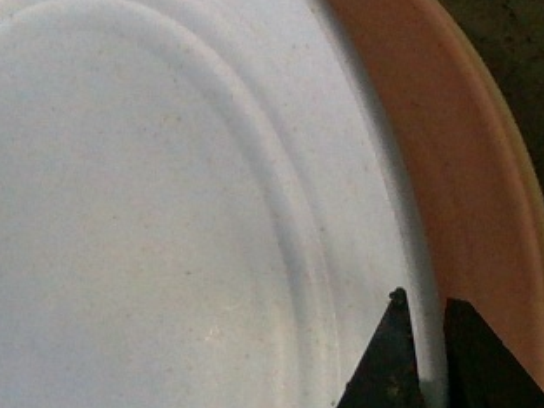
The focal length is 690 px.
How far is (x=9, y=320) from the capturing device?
0.171 metres

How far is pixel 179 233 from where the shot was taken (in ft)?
0.459

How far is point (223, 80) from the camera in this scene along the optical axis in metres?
0.132

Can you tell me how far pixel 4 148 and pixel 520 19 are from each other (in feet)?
0.411

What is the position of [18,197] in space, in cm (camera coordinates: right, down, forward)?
(-5.9, -0.2, 16.9)

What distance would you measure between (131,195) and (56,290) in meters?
0.031

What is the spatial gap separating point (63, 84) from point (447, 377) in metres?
0.115

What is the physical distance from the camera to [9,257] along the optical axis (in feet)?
0.562

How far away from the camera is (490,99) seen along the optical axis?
0.113 meters

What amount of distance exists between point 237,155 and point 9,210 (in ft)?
0.226

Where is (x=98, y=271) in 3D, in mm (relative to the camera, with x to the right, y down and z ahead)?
(-36, 14, 152)

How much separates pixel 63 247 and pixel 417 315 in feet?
0.327

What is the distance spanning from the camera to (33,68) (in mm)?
168

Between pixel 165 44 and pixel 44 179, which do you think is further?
pixel 44 179

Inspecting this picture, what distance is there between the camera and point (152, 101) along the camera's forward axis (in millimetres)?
145

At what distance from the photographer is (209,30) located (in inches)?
5.21

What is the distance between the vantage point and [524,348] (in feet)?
0.362

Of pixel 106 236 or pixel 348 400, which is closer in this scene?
pixel 348 400

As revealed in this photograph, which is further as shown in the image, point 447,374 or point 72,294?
point 72,294

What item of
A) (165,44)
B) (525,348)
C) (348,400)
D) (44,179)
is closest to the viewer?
(348,400)

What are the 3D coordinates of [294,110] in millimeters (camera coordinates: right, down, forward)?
(4, -16, 120)

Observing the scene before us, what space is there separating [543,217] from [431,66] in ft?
0.105

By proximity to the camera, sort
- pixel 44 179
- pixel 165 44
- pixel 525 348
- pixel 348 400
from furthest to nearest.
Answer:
1. pixel 44 179
2. pixel 165 44
3. pixel 525 348
4. pixel 348 400
